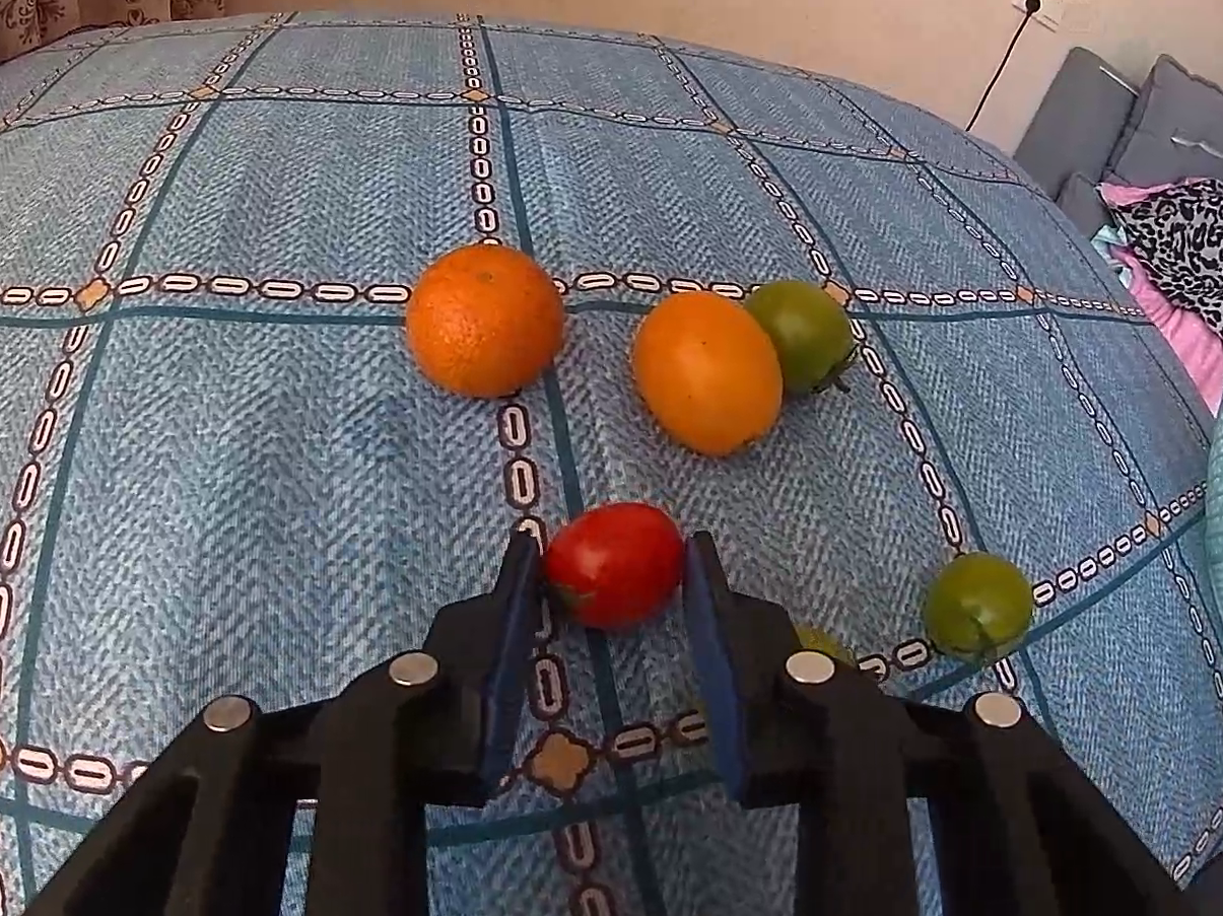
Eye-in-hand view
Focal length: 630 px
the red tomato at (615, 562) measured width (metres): 0.026
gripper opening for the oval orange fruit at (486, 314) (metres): 0.038
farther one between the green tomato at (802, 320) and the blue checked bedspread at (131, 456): green tomato
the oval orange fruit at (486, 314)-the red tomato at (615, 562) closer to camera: red tomato
